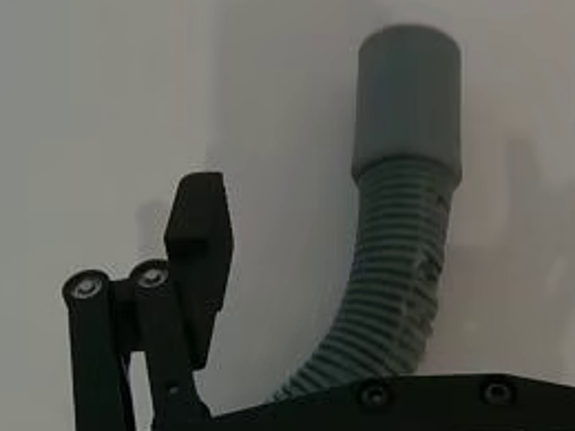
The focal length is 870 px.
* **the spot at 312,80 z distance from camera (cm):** 24.0
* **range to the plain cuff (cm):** 20.4
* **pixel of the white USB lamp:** No white USB lamp in this image.
